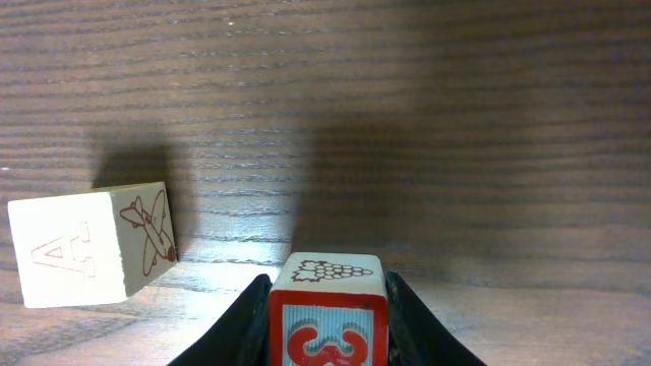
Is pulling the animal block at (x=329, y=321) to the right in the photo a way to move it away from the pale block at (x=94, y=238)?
yes
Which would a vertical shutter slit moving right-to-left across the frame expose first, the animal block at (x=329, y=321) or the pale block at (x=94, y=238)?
the animal block
